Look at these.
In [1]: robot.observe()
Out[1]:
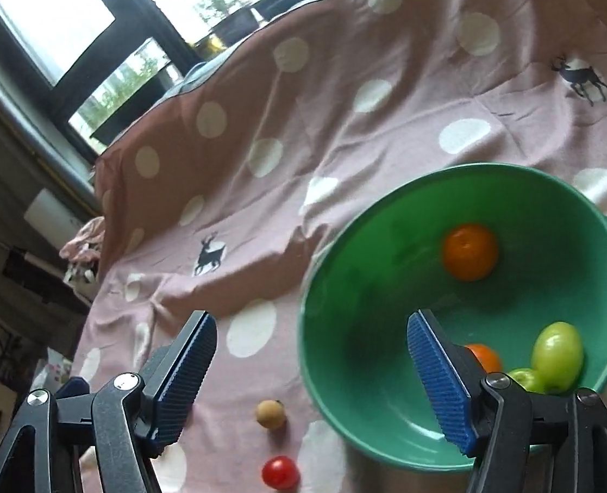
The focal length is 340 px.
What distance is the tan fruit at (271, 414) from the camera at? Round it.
Approximately 0.25 m
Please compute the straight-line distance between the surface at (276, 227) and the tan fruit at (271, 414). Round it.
Approximately 0.25 m
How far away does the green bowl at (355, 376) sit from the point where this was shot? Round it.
Approximately 0.23 m
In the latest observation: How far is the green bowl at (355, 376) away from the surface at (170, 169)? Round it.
Approximately 0.59 m
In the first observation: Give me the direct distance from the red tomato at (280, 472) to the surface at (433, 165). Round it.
Approximately 0.34 m
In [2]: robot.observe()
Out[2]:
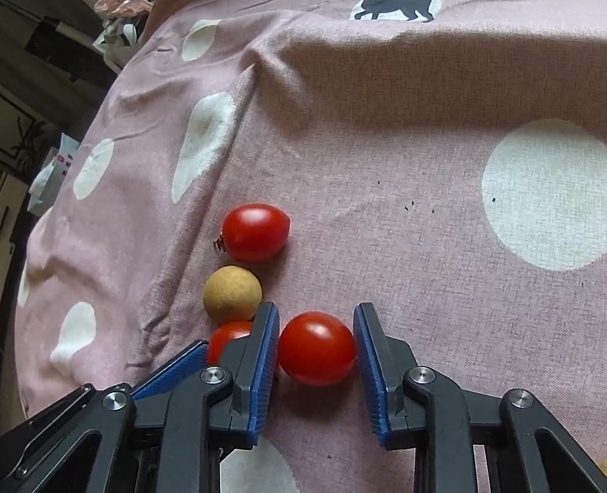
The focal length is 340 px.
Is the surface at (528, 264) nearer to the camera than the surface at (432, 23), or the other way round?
The surface at (528, 264)
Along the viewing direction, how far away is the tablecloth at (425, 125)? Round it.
Approximately 0.14 m
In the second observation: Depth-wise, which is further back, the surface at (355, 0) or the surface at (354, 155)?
The surface at (355, 0)
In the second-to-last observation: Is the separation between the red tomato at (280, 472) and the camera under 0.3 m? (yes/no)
Yes
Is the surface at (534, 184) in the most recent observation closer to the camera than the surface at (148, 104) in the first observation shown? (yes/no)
Yes
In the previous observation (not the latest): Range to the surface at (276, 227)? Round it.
Approximately 0.44 m
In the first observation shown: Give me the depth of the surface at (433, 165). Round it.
Approximately 0.35 m
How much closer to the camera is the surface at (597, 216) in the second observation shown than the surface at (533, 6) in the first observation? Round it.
0.19 m
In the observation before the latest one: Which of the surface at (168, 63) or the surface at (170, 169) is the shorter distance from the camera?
The surface at (170, 169)
